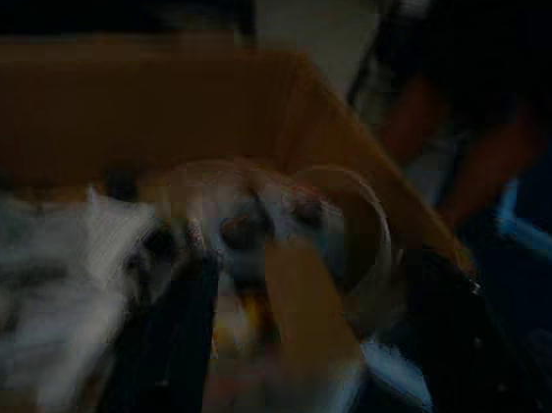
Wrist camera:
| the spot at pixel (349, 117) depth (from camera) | 379 mm |
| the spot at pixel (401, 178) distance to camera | 338 mm |
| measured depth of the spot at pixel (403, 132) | 919 mm |
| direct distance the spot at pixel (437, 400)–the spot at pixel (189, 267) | 62 mm |
